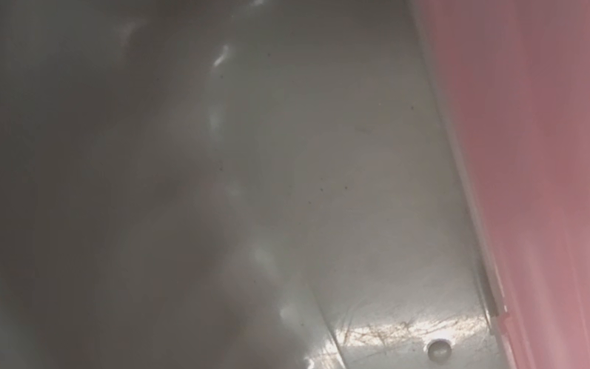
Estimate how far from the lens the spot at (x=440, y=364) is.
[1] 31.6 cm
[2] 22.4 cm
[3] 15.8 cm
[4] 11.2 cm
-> 3
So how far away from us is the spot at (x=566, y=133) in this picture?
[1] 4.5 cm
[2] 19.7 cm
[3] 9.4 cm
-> 3
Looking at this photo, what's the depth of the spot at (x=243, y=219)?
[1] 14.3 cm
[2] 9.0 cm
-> 1
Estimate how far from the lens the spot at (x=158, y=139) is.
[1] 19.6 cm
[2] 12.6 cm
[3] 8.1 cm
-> 2
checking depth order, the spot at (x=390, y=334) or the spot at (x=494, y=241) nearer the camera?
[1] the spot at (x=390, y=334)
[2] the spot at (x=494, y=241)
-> 2
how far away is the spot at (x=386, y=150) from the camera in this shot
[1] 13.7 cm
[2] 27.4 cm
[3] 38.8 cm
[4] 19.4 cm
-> 1
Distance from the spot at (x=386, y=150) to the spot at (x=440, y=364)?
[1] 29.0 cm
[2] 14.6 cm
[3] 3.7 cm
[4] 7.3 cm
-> 4
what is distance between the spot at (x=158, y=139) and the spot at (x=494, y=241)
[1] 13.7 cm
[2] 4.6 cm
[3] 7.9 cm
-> 3
